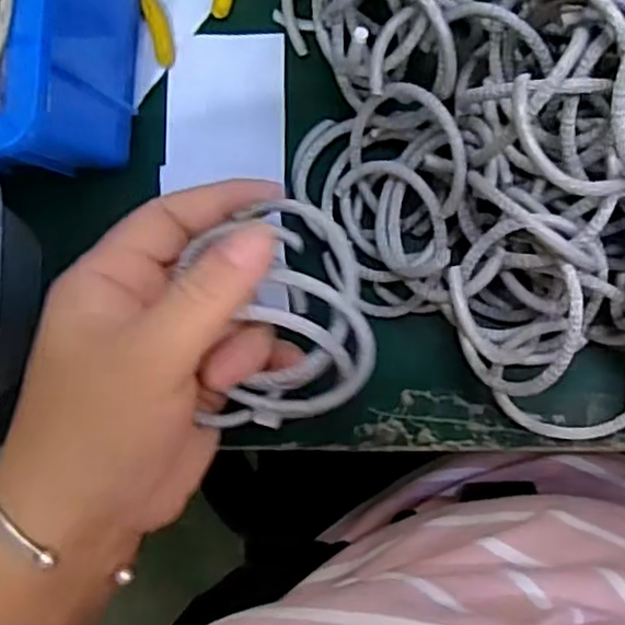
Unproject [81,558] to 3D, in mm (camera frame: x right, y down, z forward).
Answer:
(-68, 75, 232)

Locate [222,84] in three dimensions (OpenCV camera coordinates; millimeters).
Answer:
(-38, -102, 331)

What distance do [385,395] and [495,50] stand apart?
148 mm

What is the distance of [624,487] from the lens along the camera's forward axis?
0.368 metres

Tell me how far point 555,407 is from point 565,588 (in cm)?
7.6

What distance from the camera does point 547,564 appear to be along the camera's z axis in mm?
268

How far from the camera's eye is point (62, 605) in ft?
0.764

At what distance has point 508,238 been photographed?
253 mm

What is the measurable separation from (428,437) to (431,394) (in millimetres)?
19

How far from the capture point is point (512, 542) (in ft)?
0.912

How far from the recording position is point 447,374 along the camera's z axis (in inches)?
12.09

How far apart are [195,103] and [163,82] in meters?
0.018

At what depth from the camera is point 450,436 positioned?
0.309m

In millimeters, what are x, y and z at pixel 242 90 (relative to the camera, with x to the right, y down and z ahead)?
(-29, -99, 328)

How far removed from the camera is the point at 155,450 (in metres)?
0.233

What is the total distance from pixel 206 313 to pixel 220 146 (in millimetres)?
131

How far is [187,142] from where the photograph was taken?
1.093 ft

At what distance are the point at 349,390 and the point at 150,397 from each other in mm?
71
